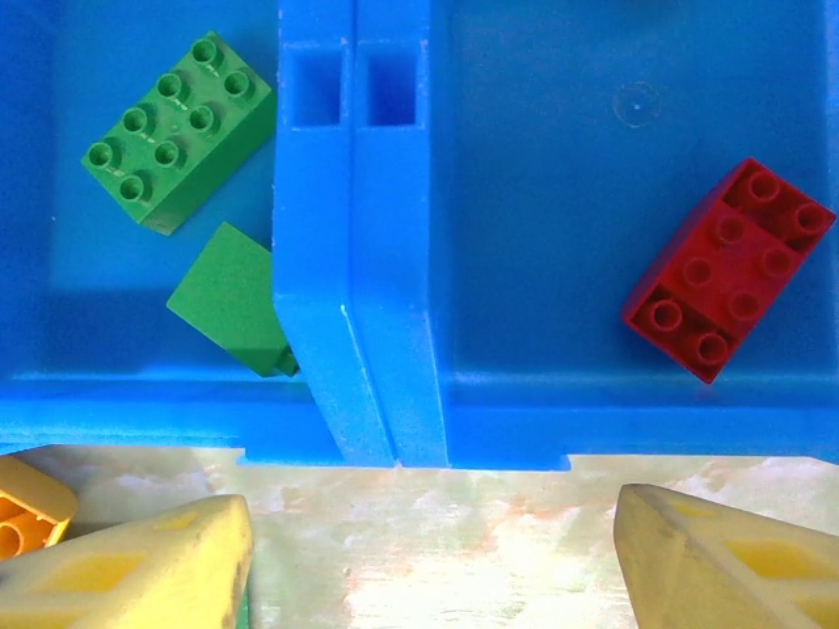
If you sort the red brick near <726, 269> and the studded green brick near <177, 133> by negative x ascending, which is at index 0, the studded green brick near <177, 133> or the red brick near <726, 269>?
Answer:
The red brick
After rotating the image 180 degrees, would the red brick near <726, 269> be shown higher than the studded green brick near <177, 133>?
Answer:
Yes
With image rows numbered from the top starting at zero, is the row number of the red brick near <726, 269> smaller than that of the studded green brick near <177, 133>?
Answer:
No
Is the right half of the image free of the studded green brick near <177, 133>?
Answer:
Yes
